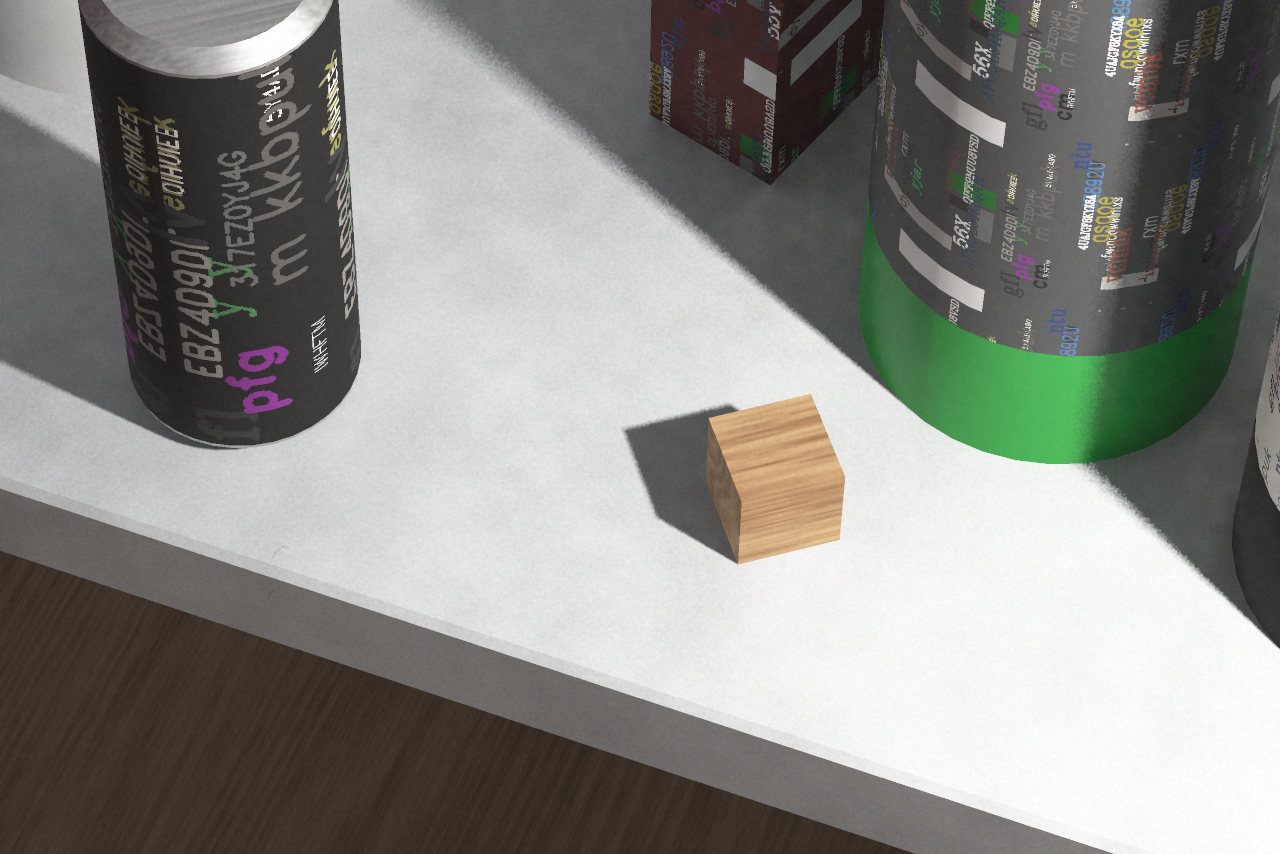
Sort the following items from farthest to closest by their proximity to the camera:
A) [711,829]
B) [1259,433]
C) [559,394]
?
[711,829] → [559,394] → [1259,433]

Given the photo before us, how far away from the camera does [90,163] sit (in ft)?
3.262

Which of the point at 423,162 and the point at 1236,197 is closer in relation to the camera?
the point at 1236,197

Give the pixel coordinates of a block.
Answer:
[774,478]

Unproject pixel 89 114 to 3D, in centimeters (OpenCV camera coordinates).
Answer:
(-13.2, -7.5, 100.3)

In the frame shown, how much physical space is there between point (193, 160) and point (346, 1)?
17.5 centimetres

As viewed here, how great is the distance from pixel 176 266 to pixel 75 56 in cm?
12.4

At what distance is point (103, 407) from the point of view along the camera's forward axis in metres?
0.951

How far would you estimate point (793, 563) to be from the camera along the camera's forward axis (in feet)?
3.043

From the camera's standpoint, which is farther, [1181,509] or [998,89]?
[1181,509]

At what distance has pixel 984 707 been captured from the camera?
905mm

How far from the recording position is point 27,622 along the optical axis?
1.686 metres

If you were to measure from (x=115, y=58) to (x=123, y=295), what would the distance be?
0.088m

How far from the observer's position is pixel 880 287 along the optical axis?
3.082 ft

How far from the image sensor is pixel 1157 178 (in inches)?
34.13

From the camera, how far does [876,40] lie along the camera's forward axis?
39.39 inches

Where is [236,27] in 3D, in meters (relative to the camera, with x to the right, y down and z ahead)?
(-0.081, -0.081, 0.841)

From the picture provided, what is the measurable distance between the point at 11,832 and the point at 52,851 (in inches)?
0.74
